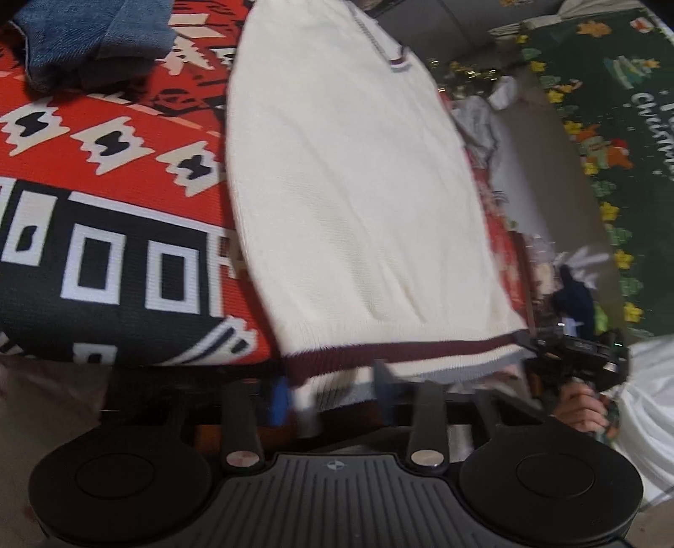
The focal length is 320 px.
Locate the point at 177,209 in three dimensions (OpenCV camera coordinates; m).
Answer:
(-0.070, -0.037, 0.122)

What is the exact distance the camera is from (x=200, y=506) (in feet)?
0.143

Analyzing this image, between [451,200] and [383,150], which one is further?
[451,200]

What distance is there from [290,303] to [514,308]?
21.11 inches

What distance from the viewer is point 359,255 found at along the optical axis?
196 millimetres

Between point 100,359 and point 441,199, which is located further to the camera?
point 441,199

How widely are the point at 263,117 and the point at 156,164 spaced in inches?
2.89

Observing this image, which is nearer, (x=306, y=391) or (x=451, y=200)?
(x=306, y=391)

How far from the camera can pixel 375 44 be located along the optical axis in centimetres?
33.7

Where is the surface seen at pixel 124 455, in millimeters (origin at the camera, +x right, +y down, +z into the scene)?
(-47, 36, 51)

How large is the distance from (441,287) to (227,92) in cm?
23.8

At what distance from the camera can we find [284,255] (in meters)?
0.153

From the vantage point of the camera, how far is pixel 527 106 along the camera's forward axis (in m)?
1.100

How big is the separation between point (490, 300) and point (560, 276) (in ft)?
2.377

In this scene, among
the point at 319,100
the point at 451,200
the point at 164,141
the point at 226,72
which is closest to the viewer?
the point at 164,141

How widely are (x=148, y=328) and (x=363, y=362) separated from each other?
0.372ft

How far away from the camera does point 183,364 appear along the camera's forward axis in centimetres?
11.4

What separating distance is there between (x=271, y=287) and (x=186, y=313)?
0.041 m

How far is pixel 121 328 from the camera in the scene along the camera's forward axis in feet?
0.312

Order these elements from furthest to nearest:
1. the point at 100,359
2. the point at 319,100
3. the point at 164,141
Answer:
1. the point at 319,100
2. the point at 164,141
3. the point at 100,359

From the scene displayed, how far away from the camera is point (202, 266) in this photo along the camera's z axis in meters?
0.127

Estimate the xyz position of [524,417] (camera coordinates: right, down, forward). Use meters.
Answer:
(0.055, 0.036, 0.074)

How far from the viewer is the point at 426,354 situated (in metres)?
0.224
